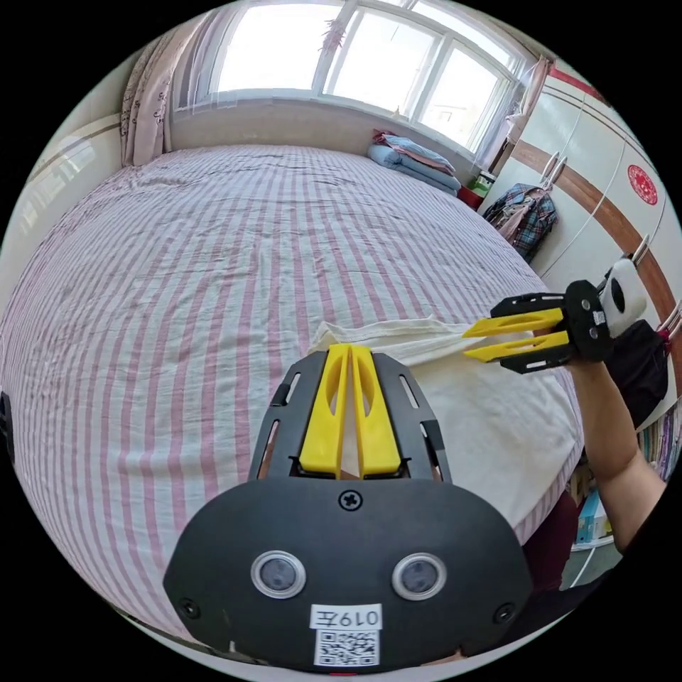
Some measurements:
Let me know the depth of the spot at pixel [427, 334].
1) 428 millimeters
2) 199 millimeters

1)

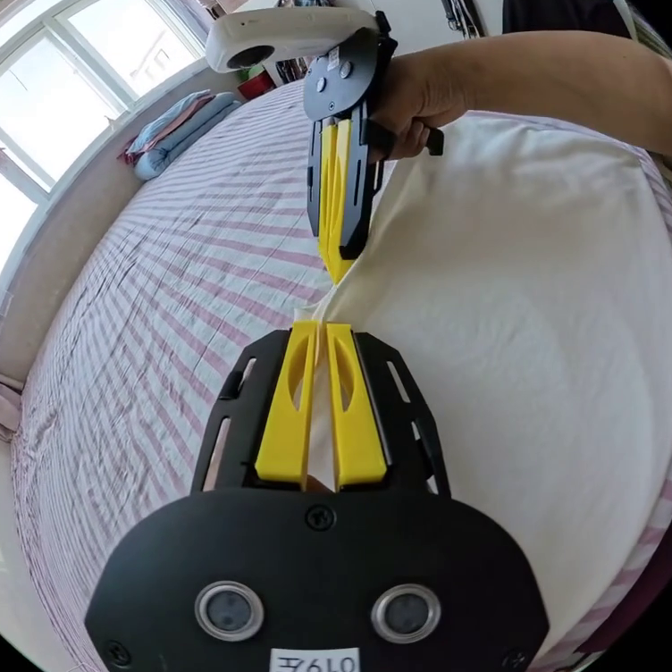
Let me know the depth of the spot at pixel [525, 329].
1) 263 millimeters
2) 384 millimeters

1)

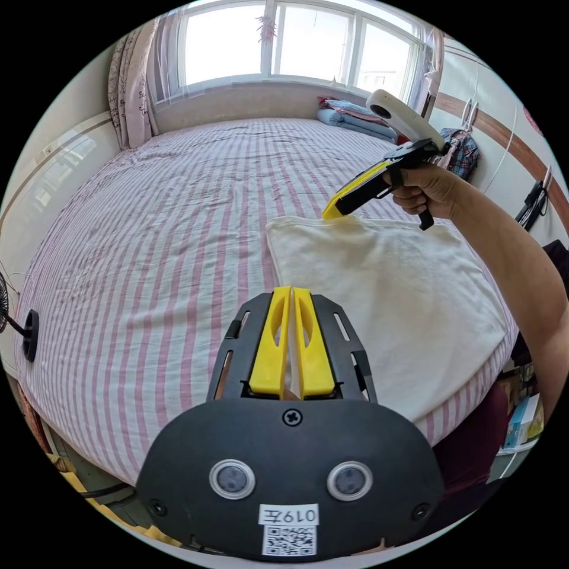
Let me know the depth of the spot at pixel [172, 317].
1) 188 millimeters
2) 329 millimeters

2)

